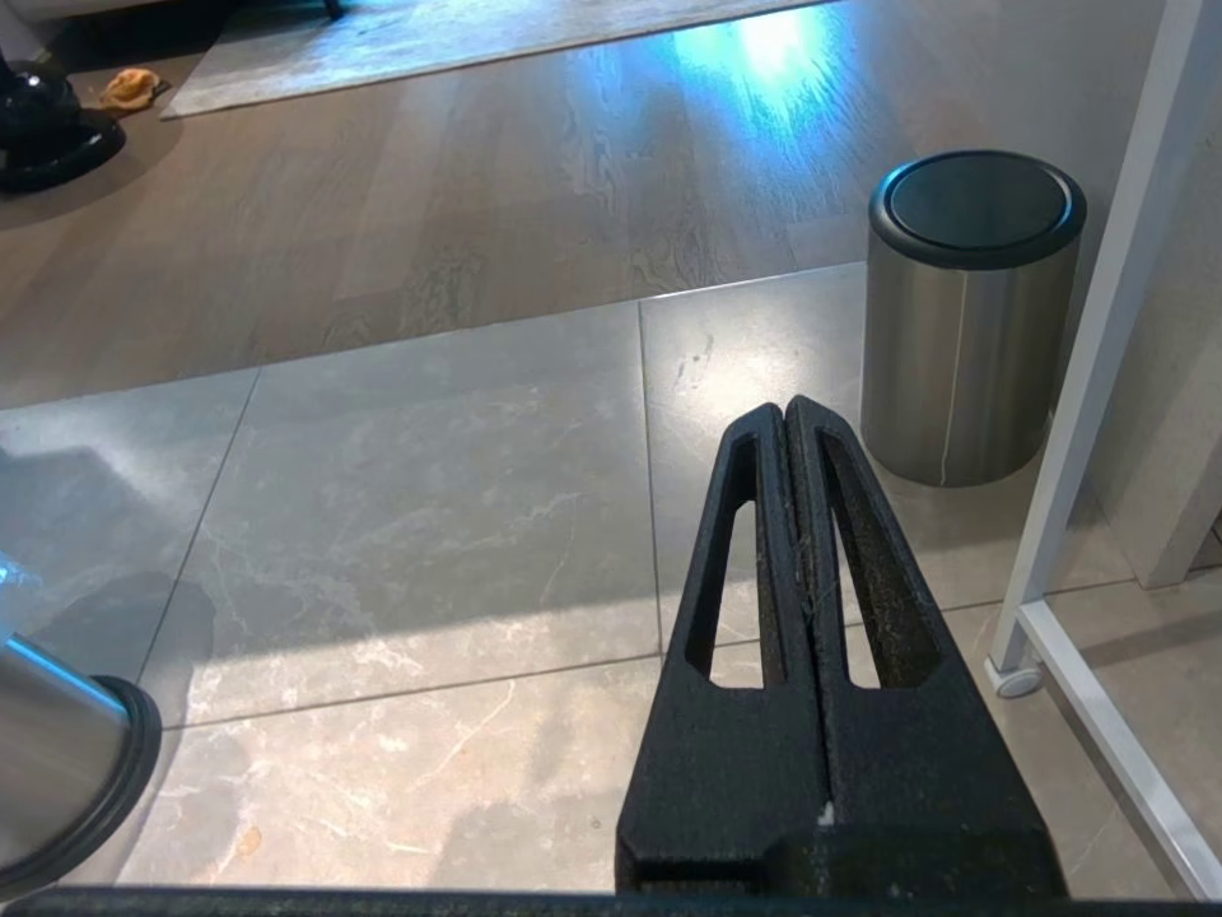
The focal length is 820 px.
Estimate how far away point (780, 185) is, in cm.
136.1
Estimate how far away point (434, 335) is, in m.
1.221
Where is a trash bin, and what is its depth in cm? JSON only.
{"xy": [974, 208], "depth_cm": 79.0}
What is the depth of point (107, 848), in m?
0.783
